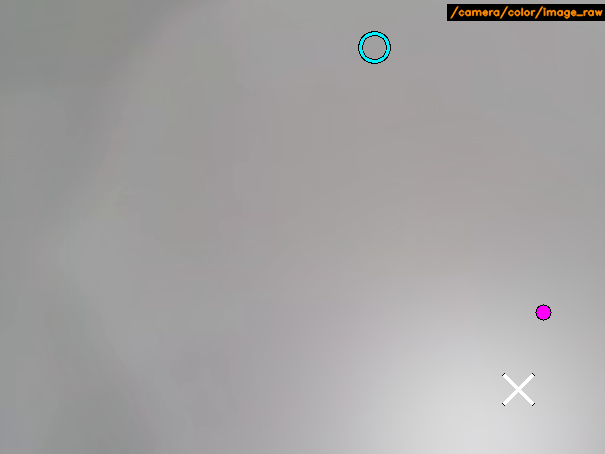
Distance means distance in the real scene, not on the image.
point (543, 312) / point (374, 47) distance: 8.8 centimetres.
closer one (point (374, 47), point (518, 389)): Point (518, 389).
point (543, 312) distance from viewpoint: 23.8 centimetres.
